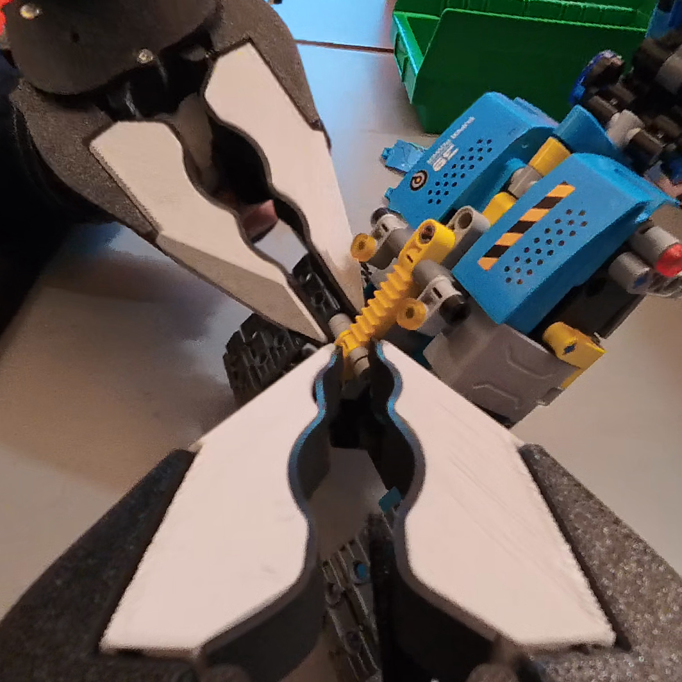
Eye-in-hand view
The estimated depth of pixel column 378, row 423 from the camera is 17 cm.
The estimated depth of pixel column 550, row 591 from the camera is 6 cm.
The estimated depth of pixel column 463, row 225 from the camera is 14 cm.
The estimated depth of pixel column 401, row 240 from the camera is 15 cm.
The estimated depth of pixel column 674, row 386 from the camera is 30 cm.
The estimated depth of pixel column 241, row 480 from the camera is 9 cm.
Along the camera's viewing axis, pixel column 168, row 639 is 6 cm out.
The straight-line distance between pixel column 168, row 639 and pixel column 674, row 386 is 32 cm.
